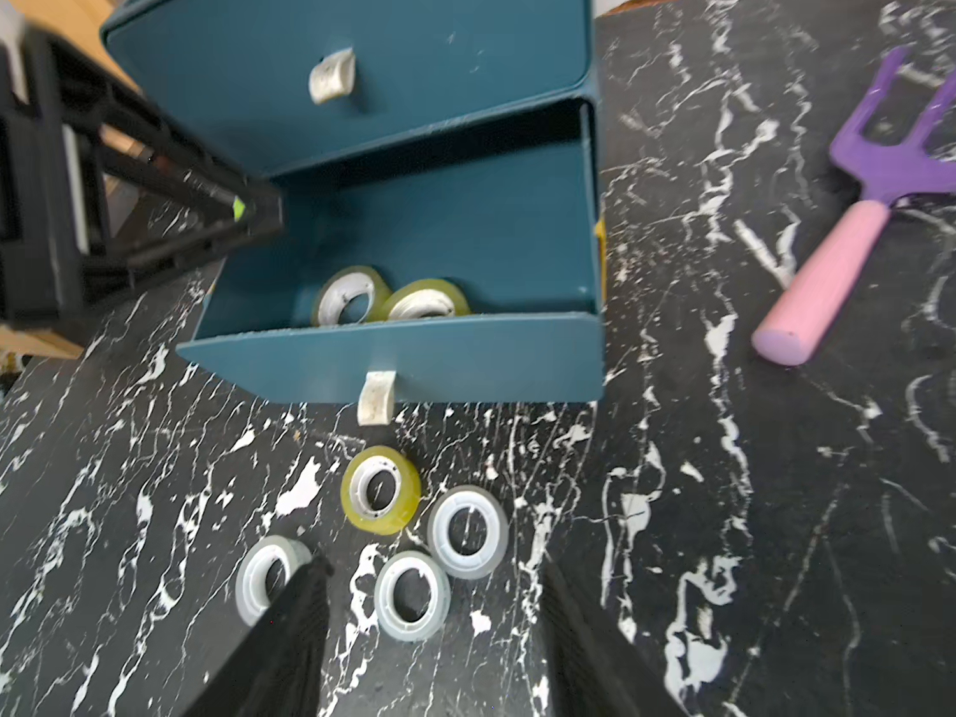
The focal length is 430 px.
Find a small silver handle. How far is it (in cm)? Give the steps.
Location: (375, 399)
Endpoints: (375, 425), (376, 371)
Apparent size = sqrt((376 - 375)**2 + (425 - 371)**2) = 54 px
Physical size ~ 2.3 cm
Distance from the camera = focal length * physical size / apparent size = 430 * 2.3 / 54 = 18.3 cm
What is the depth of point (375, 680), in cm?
23.4
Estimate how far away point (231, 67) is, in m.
0.176
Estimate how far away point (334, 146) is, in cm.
20.2
